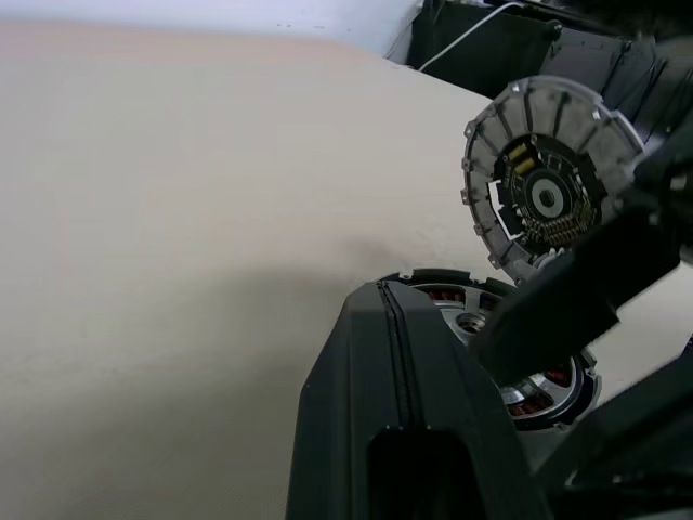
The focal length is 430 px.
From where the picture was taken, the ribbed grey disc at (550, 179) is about 151 millimeters away.
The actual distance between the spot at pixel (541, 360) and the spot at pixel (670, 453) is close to 40 millimeters.
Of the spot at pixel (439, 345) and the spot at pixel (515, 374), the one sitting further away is the spot at pixel (515, 374).
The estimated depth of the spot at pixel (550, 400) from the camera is 138 millimeters.
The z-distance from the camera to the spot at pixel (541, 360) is 125 millimeters.
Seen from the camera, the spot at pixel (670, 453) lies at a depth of 87 millimeters.
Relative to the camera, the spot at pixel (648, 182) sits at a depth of 117 millimeters.
